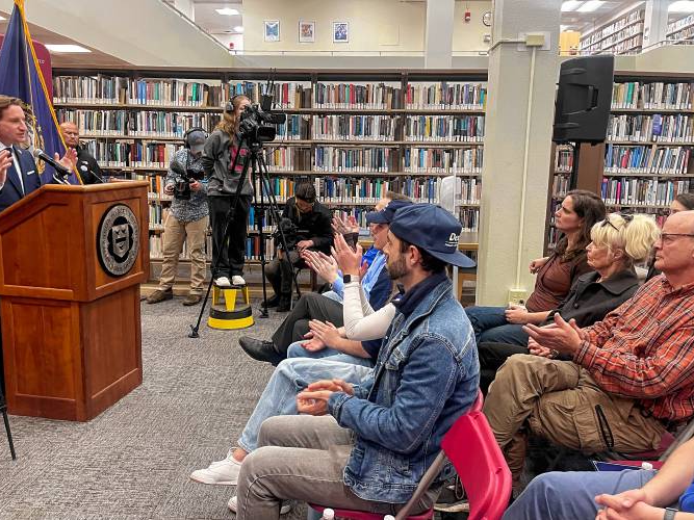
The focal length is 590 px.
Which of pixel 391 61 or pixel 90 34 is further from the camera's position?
pixel 391 61

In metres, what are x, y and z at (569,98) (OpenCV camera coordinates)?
(1.58, -1.15, 4.25)

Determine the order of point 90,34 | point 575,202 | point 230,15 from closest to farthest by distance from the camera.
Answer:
point 575,202, point 90,34, point 230,15

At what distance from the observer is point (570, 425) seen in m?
2.15

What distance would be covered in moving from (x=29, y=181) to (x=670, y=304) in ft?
10.3

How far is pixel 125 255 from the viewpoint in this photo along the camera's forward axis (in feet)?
10.4

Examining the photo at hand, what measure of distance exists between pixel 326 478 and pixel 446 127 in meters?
4.94

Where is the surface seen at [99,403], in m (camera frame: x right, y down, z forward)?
(-1.31, 0.76, 3.08)

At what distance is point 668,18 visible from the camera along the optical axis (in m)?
12.8

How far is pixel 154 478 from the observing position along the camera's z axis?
2518mm

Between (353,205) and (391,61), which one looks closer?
(353,205)

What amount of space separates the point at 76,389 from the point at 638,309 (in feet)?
8.56

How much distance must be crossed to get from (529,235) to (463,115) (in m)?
2.04

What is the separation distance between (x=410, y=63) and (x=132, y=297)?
10.2m

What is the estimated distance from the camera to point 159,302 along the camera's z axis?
5540mm

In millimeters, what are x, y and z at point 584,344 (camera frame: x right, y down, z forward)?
(836, 299, 2108)

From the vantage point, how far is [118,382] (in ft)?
10.7

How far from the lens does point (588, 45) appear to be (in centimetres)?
1536

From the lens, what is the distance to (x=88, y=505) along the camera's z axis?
229cm

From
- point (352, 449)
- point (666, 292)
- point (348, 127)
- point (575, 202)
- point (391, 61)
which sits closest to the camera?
point (352, 449)

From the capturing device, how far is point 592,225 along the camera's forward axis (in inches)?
123

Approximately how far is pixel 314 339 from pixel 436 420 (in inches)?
48.6

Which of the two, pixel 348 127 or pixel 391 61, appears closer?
pixel 348 127
